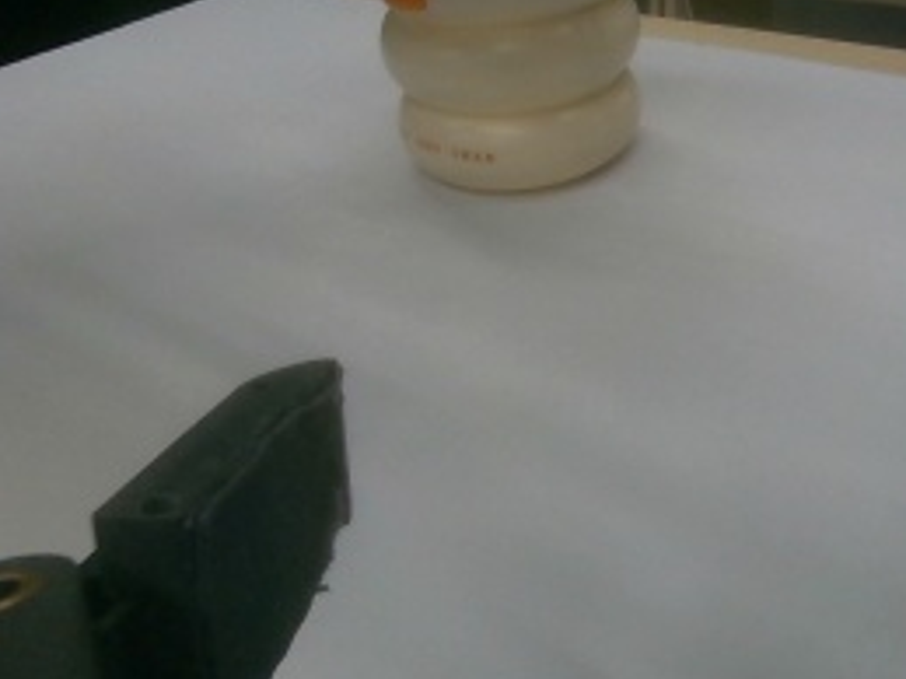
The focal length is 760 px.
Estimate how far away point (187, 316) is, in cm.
26.0
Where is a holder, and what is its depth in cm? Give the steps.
Location: (515, 89)
Opposite edges: (386, 61), (631, 61)
Size in pixels = 631 − 386 = 245 px
Actual size ≈ 9.3 cm
Depth = focal length × actual size / size in pixels = 760 × 9.3 / 245 = 28.8 cm
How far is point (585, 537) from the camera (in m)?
0.181
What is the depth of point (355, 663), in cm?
16.0
